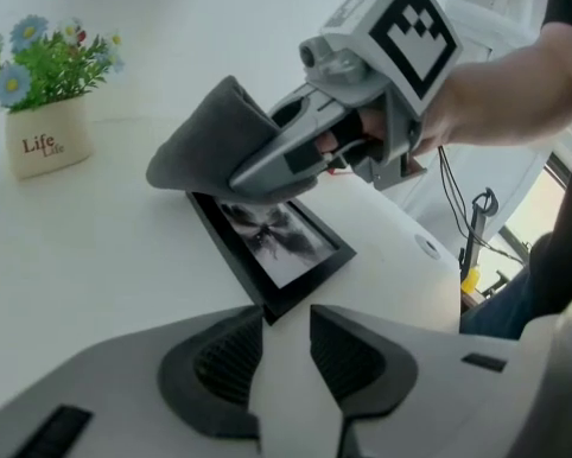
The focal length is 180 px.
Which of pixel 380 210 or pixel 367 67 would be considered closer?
pixel 367 67

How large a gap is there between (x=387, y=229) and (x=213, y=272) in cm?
28.1

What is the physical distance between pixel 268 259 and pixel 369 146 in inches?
4.88

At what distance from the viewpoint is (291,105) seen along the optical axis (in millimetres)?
135

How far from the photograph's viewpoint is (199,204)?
15.1cm

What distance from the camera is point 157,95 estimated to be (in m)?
0.269

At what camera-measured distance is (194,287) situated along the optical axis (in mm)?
109

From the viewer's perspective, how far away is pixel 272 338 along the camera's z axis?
0.105 m

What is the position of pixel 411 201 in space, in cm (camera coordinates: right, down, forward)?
(104.8, -22.6, 131.0)

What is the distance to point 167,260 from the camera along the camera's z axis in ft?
0.377

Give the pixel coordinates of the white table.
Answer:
(59, 275)

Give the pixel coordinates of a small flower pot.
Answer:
[48, 142]

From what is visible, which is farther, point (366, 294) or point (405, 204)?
point (405, 204)

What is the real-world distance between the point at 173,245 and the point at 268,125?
0.114 meters

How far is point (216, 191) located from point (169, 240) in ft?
0.181

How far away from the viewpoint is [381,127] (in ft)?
0.339

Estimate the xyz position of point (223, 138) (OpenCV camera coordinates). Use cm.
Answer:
(-4.3, -6.2, 11.0)

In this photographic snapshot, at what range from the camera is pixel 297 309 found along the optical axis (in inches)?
5.00

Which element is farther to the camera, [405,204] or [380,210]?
[405,204]
